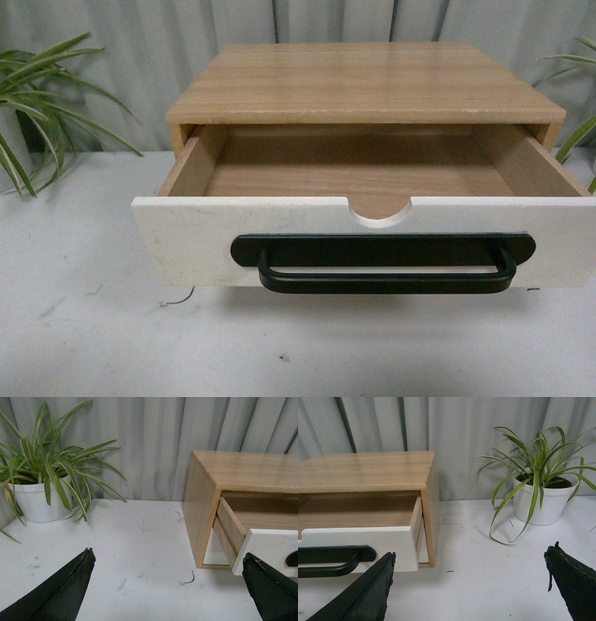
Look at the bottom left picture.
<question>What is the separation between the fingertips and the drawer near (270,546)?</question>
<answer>Roughly 0.195 m.</answer>
